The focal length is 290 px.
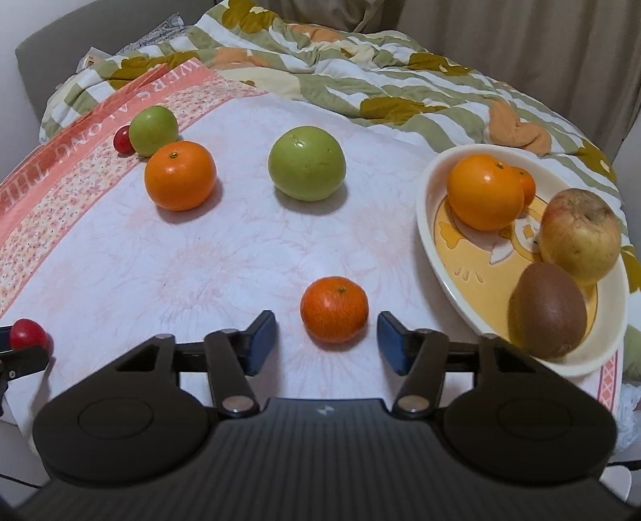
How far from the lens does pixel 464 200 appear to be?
18.8 cm

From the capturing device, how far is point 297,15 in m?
1.109

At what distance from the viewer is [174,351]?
0.081 meters

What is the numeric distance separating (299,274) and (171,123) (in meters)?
0.206

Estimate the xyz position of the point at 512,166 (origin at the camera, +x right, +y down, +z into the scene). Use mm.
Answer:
(161, -68, 214)

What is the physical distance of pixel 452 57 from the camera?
1051mm

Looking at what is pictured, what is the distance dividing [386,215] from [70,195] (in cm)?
32.4

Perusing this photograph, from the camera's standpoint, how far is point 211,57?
2.624 feet

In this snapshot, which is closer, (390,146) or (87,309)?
(87,309)

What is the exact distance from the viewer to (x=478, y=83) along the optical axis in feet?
2.637

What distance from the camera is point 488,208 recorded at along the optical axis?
17.9cm

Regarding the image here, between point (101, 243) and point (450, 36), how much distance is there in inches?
55.60

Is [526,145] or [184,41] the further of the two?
[184,41]

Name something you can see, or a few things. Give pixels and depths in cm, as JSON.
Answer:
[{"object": "cream plate", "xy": [435, 257], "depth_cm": 15.8}, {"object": "kiwi", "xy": [547, 311], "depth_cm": 13.0}, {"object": "crumpled green-and-white quilt", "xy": [361, 72], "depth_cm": 74.1}, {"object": "small tomato", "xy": [122, 139], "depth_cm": 25.6}, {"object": "small mandarin", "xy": [335, 315], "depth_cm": 14.6}, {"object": "yellowish apple", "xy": [580, 235], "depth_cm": 14.3}]

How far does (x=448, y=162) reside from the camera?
0.214 m

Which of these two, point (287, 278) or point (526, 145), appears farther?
point (526, 145)

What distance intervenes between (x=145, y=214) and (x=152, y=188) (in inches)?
1.32

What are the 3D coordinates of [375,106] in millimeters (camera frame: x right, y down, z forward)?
(122, -329, 645)
